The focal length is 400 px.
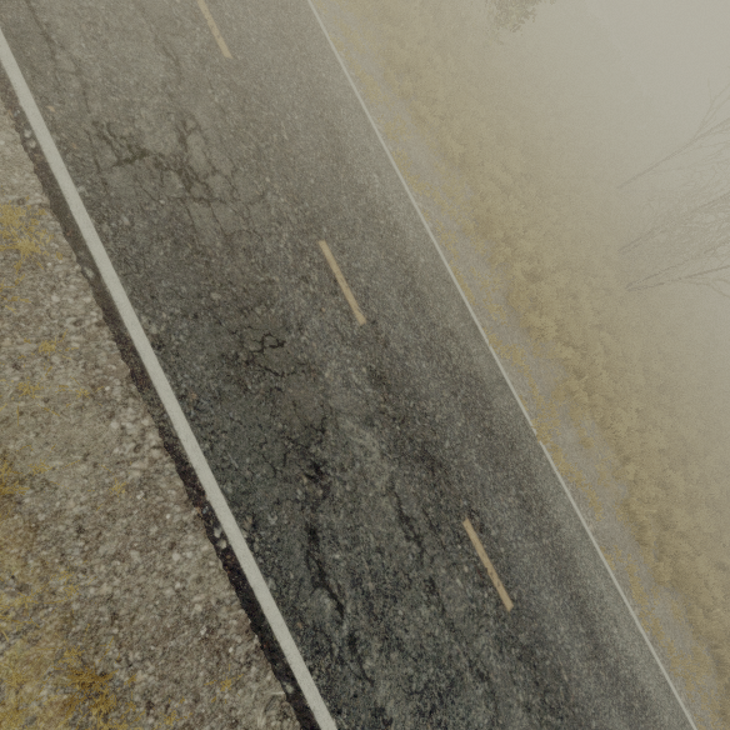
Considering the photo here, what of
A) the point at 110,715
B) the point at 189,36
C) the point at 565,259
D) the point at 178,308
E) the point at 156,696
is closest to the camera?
the point at 110,715

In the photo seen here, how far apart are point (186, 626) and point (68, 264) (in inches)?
187

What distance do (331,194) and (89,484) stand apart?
661cm

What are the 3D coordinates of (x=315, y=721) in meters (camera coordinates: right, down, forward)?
(-0.62, 4.46, 4.96)

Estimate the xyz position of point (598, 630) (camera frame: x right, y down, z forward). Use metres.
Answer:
(4.95, 5.65, 8.52)

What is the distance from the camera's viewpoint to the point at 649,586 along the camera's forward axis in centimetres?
1075

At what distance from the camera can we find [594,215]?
1821cm

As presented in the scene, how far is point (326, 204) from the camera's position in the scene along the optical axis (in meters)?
8.05

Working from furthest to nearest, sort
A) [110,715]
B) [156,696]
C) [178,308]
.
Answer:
1. [178,308]
2. [156,696]
3. [110,715]

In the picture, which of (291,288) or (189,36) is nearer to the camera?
(291,288)

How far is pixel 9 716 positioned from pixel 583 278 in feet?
58.3

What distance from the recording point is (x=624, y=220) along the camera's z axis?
2051 cm

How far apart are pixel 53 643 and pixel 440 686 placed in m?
5.13

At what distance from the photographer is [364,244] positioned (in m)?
8.31

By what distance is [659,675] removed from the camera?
9.36 metres

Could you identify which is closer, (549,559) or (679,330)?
(549,559)

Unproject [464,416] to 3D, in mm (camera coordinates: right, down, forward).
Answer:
(2057, 1078, 8311)

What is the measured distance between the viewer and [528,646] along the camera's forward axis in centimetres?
718

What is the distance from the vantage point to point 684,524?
41.6ft

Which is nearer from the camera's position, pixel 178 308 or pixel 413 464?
pixel 178 308

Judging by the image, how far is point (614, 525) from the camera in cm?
1077

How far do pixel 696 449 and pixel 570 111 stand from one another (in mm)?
17031
